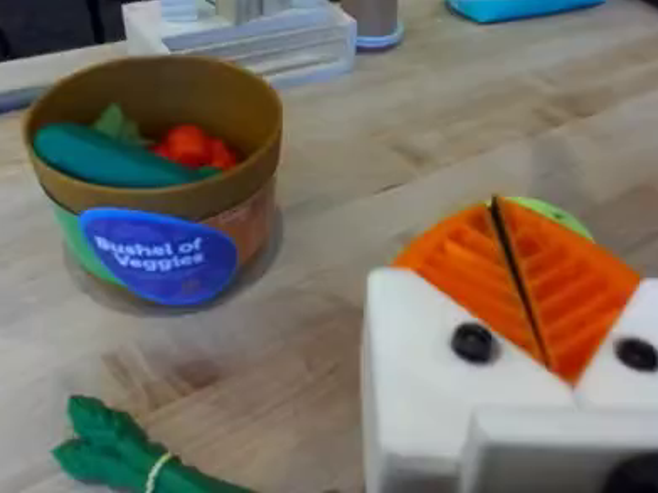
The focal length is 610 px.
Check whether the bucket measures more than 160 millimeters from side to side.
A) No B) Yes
A
